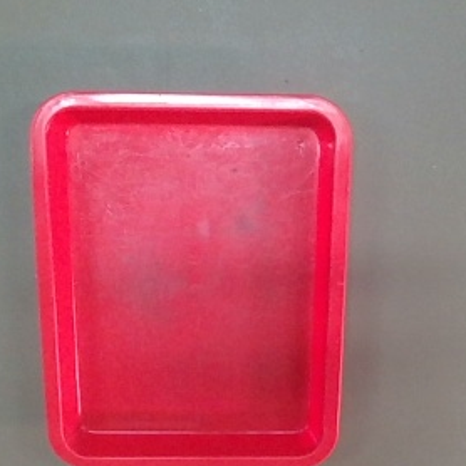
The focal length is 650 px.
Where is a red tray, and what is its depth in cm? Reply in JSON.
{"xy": [191, 212], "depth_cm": 57.5}
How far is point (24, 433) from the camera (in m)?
0.618
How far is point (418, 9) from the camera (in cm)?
54.3
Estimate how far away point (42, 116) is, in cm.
52.6
